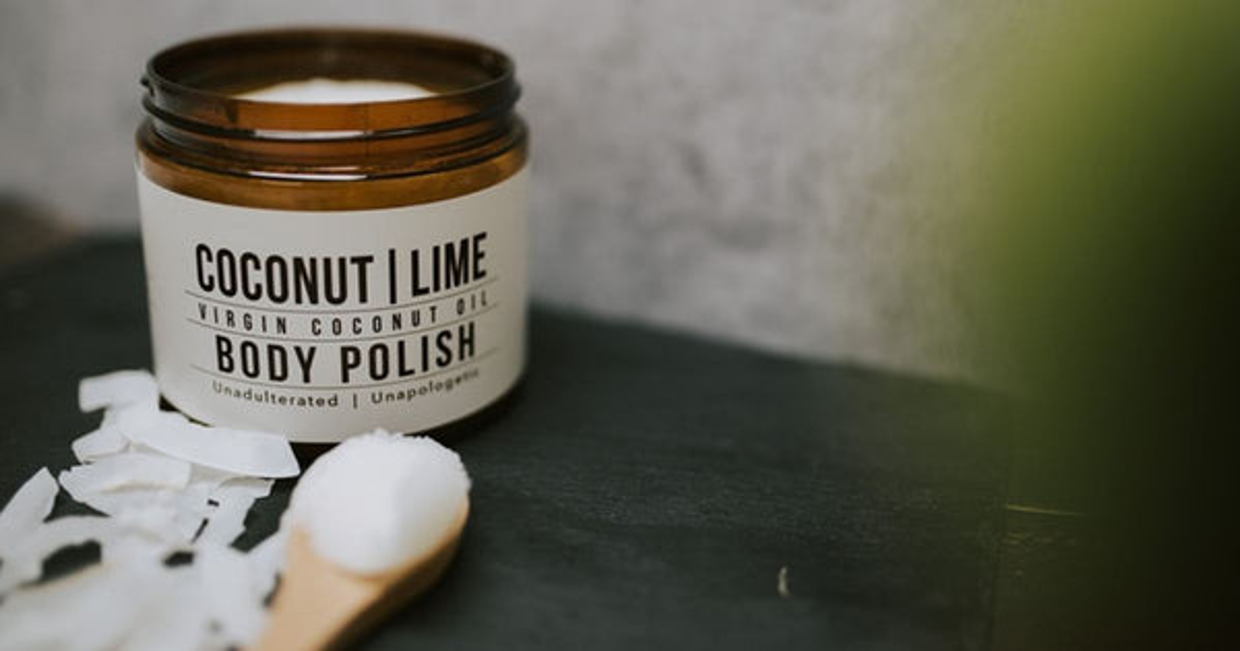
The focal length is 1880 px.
gripper opening for the amber glass jar at 335,232 (m): 0.090
est. length of the coconut flake at 218,447 (m): 0.039
d(the glass jar rim at 325,52, the amber glass jar at 335,232) (m): 0.075
real length of the glass jar rim at 325,52 (m): 0.088
